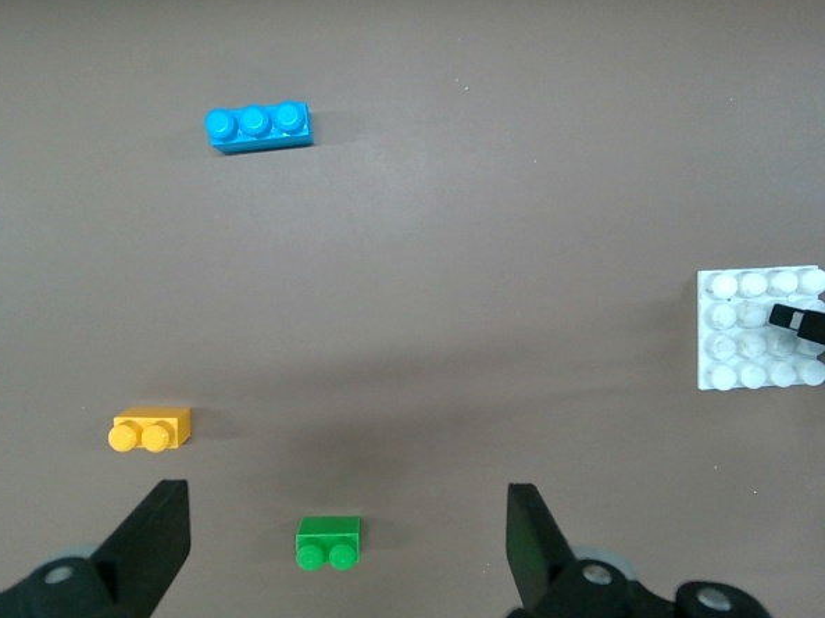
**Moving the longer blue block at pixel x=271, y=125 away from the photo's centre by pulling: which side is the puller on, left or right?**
left

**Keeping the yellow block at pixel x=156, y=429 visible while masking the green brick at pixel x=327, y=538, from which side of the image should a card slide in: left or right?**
right

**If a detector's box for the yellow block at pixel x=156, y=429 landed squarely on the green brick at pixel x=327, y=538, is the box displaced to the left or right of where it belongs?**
right

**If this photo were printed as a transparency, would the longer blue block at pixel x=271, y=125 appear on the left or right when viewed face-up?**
left

